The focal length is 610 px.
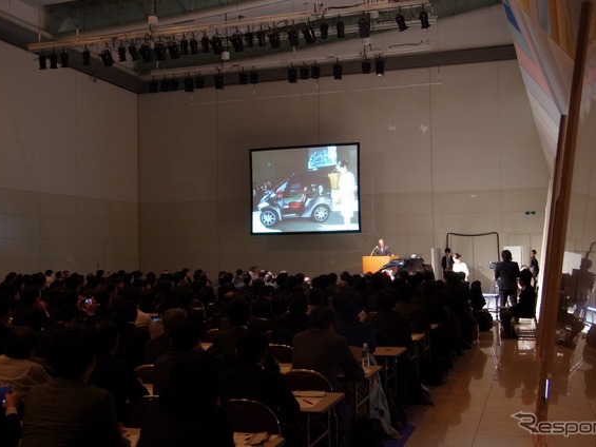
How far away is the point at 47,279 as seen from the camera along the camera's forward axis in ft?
46.9

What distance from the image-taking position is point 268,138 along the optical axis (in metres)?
19.2

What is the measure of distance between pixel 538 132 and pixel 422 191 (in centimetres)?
367

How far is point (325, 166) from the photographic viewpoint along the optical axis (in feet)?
58.2

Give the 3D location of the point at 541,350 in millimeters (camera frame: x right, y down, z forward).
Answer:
(1371, 715, 3422)

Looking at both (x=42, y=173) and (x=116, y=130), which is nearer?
(x=42, y=173)

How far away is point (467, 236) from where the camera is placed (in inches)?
674

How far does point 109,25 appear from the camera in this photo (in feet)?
51.2

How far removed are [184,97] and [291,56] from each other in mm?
3968

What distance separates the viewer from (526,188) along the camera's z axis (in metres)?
16.7

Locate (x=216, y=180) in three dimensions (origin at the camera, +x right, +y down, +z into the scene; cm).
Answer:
(-259, -136, 1965)

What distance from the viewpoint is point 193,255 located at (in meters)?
19.7

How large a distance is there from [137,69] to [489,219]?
12065mm

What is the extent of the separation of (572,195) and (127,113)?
19246 mm

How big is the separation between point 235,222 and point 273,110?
373 centimetres

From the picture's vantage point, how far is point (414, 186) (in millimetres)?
17759

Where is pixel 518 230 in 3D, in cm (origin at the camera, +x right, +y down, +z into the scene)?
(605, 19, 1672)

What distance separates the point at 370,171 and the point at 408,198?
1417 mm

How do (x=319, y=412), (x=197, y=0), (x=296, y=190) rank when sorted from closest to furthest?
(x=319, y=412)
(x=197, y=0)
(x=296, y=190)

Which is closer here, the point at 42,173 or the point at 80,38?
the point at 80,38

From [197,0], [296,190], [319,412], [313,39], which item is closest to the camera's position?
[319,412]

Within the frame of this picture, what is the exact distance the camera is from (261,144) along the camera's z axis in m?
19.3

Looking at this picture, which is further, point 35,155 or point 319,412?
point 35,155
